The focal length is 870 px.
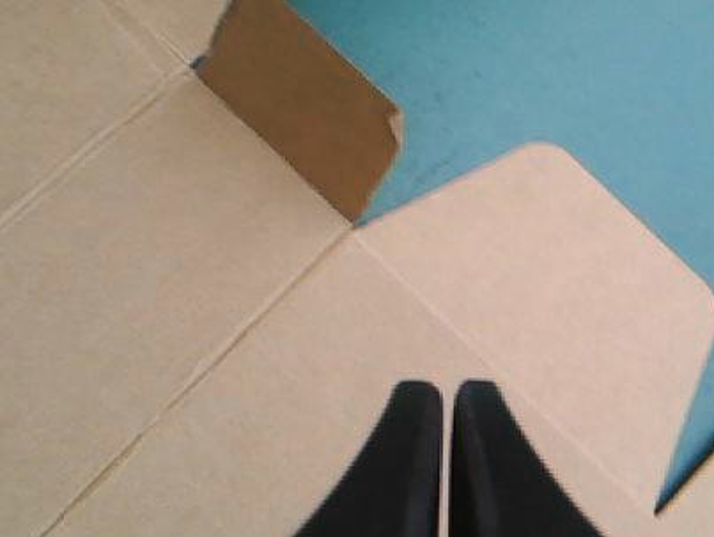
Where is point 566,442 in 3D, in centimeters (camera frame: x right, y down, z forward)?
(9.2, 7.6, 38.4)

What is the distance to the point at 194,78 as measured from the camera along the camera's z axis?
0.381 m

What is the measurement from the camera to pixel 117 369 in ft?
1.191

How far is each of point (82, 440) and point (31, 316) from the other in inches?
2.07

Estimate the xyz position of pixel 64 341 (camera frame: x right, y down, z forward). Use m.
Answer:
(-0.114, 0.028, 0.362)

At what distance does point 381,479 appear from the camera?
3.65 inches

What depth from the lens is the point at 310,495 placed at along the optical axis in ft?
1.206

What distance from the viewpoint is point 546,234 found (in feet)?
1.295

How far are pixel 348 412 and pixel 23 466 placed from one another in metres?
0.125

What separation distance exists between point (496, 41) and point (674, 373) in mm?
175

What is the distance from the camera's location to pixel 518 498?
0.289ft

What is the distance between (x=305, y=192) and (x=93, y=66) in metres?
0.102

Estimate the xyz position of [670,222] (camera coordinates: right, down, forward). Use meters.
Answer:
(0.148, -0.022, 0.403)

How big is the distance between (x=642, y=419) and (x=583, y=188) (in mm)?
108

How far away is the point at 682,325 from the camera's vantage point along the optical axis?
0.398 m

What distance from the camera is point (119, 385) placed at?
363mm

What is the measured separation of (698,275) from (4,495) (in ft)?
1.010

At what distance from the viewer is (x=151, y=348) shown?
14.40 inches
